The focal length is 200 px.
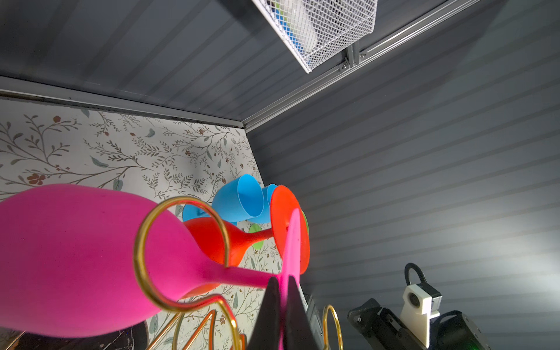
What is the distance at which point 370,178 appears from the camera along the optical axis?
685mm

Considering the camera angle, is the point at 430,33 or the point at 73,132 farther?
the point at 430,33

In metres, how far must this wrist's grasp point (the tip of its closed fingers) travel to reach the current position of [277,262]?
0.637

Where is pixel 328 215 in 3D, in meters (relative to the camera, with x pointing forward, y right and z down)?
(0.757, 0.187, 0.144)

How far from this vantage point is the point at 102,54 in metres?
0.307

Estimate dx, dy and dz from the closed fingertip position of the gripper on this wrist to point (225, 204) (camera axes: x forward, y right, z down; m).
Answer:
(0.282, -0.105, 0.001)

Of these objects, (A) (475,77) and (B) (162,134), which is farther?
(A) (475,77)

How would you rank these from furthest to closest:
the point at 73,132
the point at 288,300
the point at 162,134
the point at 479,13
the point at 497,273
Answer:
the point at 497,273 → the point at 479,13 → the point at 162,134 → the point at 73,132 → the point at 288,300

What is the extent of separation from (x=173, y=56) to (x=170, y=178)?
0.227m

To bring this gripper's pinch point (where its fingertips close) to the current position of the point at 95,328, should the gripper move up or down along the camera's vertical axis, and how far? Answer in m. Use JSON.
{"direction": "down", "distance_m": 0.021}

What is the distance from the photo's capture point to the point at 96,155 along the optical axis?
32.8cm

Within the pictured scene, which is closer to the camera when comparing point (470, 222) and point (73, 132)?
point (73, 132)

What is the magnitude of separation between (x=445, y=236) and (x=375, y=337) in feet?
1.433

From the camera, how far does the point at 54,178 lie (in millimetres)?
277

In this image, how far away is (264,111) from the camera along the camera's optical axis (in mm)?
788

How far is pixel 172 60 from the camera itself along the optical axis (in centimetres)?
37.2

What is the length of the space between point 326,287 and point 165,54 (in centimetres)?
86.4

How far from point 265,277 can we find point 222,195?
29.8 cm

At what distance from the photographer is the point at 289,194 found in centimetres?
19.8

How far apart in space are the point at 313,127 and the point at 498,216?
605 millimetres

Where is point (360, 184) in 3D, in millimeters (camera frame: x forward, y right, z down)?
(700, 287, 31)

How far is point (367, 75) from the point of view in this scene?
0.655m

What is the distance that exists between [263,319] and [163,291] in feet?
0.226

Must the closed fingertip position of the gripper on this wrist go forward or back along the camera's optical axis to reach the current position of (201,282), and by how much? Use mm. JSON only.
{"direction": "forward", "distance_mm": 18}

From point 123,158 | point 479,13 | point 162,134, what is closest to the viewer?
point 123,158

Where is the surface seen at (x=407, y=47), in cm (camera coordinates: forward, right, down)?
(60.5, 39.1, -36.9)

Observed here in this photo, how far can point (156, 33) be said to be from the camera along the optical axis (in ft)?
1.015
